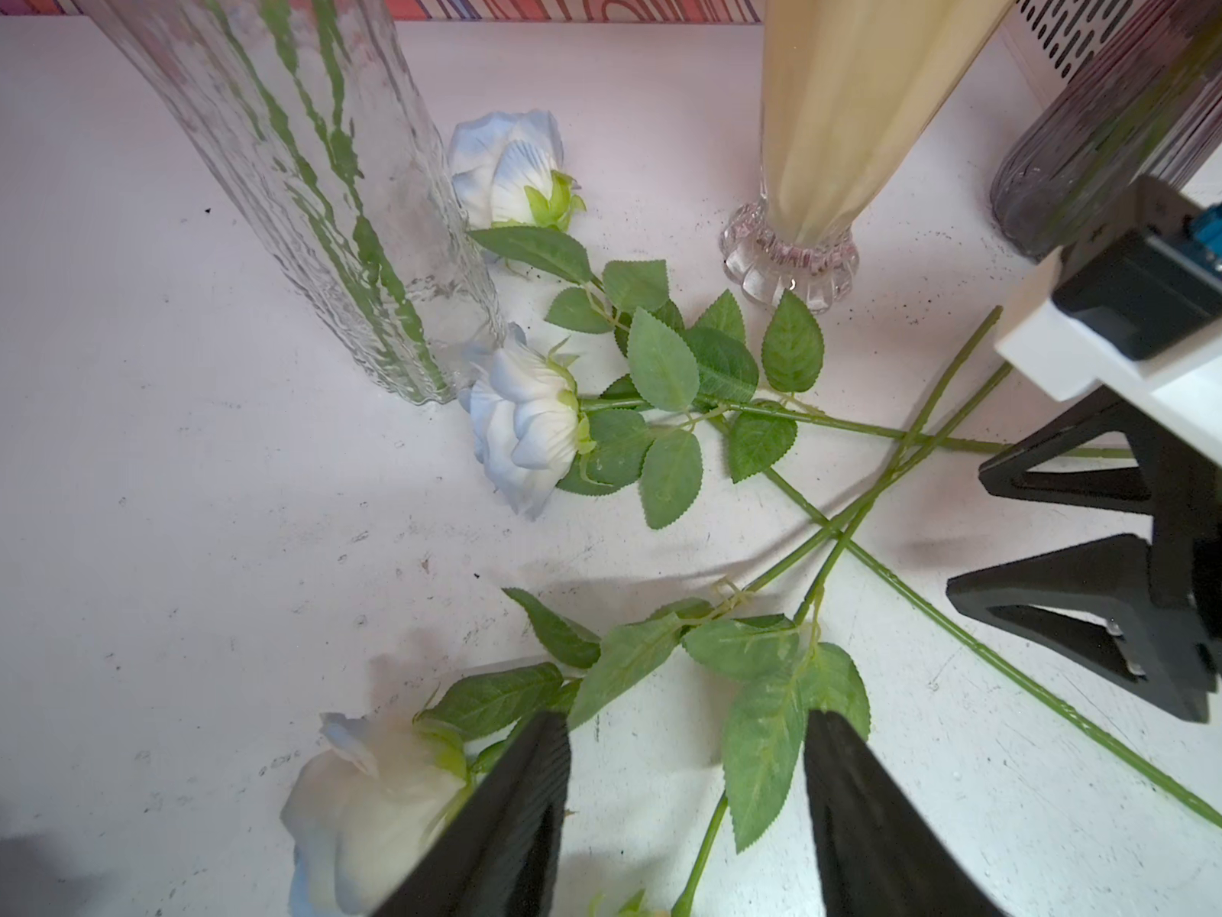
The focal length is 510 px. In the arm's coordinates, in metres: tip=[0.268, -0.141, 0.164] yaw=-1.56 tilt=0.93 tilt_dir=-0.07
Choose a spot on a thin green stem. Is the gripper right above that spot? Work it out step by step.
Thin green stem: pixel (703, 854)
Spot straight below the gripper: (646, 728)
Error right in the image ≈ 0.025 m
Error up in the image ≈ -0.044 m
Image right, in the arm's axes = (cos(yaw), sin(yaw)) = (cos(-1.56), sin(-1.56)) = (0.011, -1.000)
Image up, in the arm's axes = (-sin(yaw), cos(yaw)) = (1.000, 0.011)
Move = error right · image right + error up · image up = 0.025 · (0.011, -1.000) + (-0.044) · (1.000, 0.011) = (-0.044, -0.025) m
Target = tip + move = (0.268, -0.141) + (-0.044, -0.025) = (0.224, -0.166) m
Length of the move = √((-0.044)² + (-0.025)²) = 0.051 m
Lined up (within 0.02 m)? 0.051 ≥ 0.02, so no
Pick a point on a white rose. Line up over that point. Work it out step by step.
White rose: pixel (520, 403)
Spot straight below the gripper: (646, 728)
Error right in the image ≈ -0.063 m
Error up in the image ≈ 0.123 m
Image right, in the arm's axes = (cos(yaw), sin(yaw)) = (cos(-1.56), sin(-1.56)) = (0.011, -1.000)
Image up, in the arm's axes = (-sin(yaw), cos(yaw)) = (1.000, 0.011)
Move = error right · image right + error up · image up = -0.063 · (0.011, -1.000) + 0.123 · (1.000, 0.011) = (0.122, 0.064) m
Target = tip + move = (0.268, -0.141) + (0.122, 0.064) = (0.390, -0.077) m
Length of the move = √(0.122² + 0.064²) = 0.138 m
Already lined up (within 0.02 m)? 0.138 ≥ 0.02, so no
